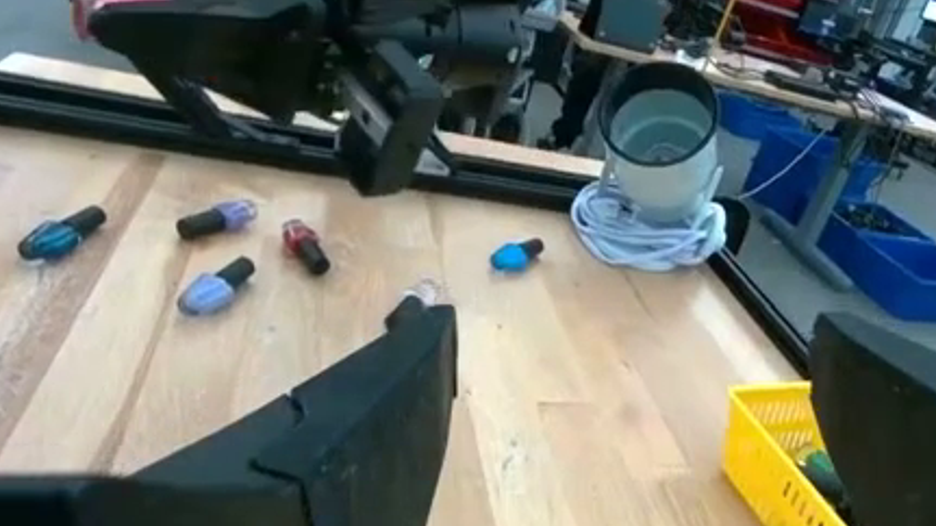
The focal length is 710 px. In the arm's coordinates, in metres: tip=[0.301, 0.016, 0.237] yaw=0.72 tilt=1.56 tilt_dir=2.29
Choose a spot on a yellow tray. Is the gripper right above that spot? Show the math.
Yellow tray: pixel (769, 398)
Going straight down, the gripper lands: below the picture
Gap right in the picture ≈ 0.176 m
Gap up in the picture ≈ 0.294 m
Picture right, in the arm's axes = (cos(yaw), sin(yaw)) = (cos(0.72), sin(0.72)) = (0.752, 0.659)
Picture up, in the arm's axes = (-sin(yaw), cos(yaw)) = (-0.659, 0.752)
Move = gap right × picture right + gap up × picture up = 0.176 × (0.752, 0.659) + 0.294 × (-0.659, 0.752) = (-0.061, 0.337) m
New position = tip + move = (0.301, 0.016) + (-0.061, 0.337) = (0.240, 0.353) m
Length of the move = √((-0.061)² + 0.337²) = 0.342 m
Lined up (within 0.02 m)? 0.342 ≥ 0.02, so no
